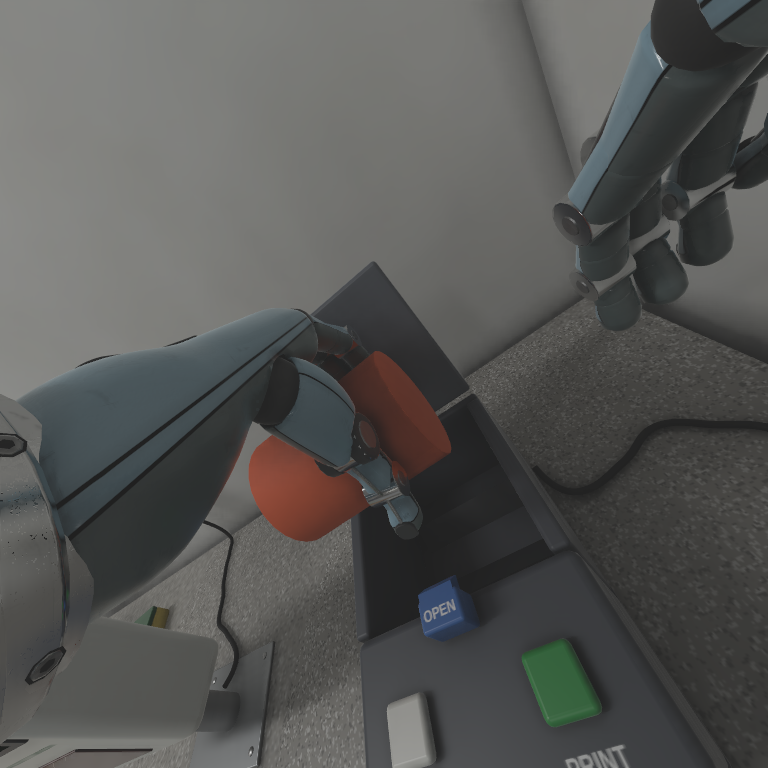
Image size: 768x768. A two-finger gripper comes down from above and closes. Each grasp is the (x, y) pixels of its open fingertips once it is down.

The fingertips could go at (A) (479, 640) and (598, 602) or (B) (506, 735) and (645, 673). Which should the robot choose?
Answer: B

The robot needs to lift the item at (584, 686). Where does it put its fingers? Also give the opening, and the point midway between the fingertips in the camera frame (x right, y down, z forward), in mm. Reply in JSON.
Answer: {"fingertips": [[514, 699], [612, 663]], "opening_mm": 46, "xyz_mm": [77, 130, 133]}

